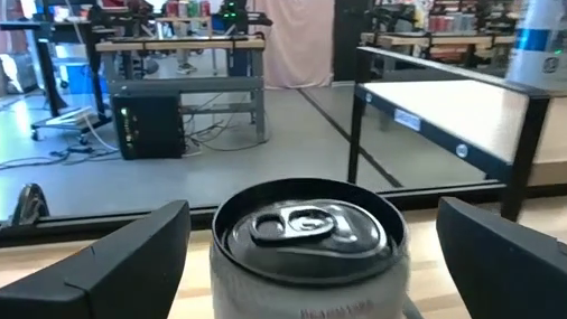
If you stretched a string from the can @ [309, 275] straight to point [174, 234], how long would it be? 3.6 cm
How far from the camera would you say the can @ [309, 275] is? 9.1 cm
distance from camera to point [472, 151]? 19.1 cm
